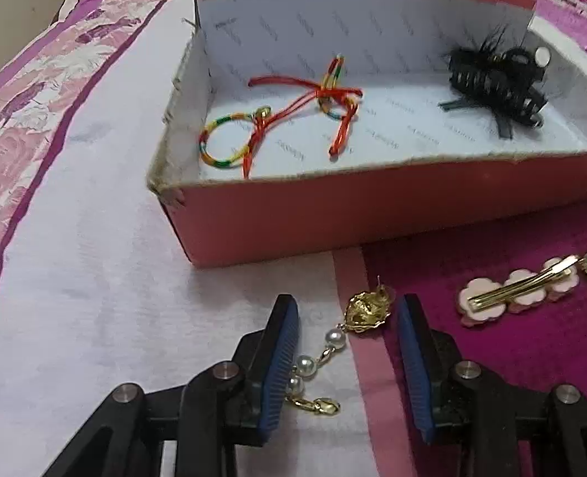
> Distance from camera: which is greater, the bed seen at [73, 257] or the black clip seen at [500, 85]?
The black clip.
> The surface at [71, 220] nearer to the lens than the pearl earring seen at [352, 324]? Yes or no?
No.
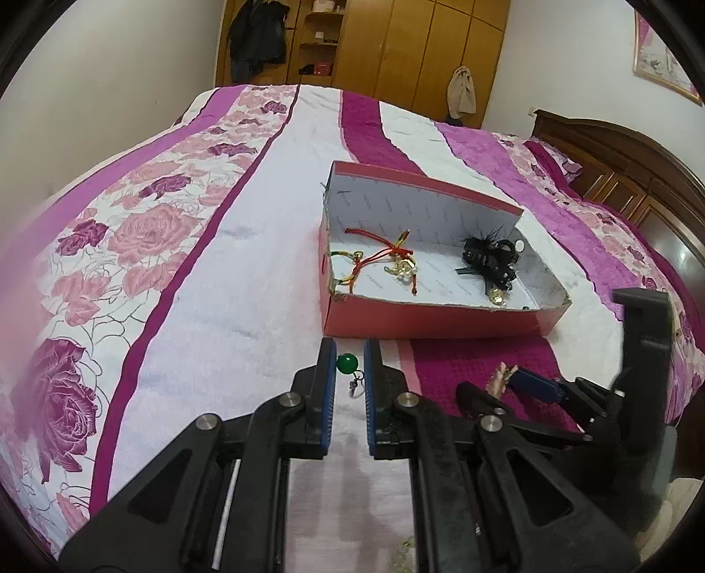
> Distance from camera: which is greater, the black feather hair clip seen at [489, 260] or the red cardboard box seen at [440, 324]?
The black feather hair clip.
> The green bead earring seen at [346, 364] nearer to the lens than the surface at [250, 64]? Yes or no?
Yes.
